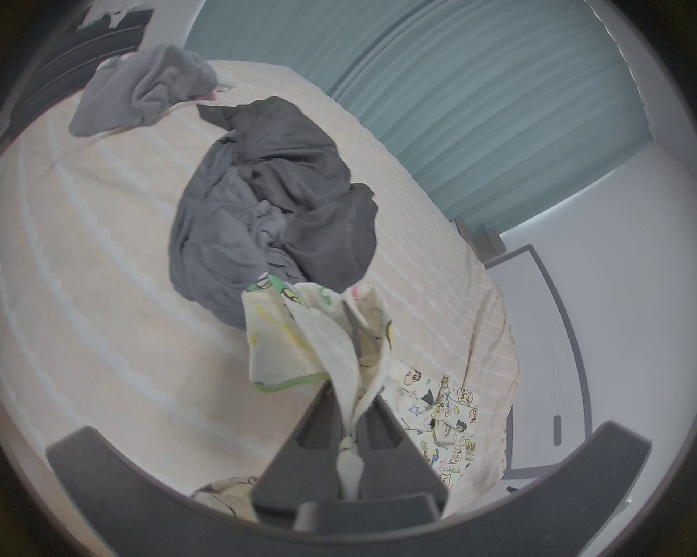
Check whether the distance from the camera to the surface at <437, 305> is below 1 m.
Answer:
Yes
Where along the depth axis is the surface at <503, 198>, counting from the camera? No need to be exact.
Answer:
Roughly 1.2 m
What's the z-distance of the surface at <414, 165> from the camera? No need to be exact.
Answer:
Roughly 1.2 m
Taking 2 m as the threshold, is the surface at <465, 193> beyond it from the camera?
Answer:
No
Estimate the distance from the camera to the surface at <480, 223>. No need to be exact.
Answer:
Roughly 1.4 m
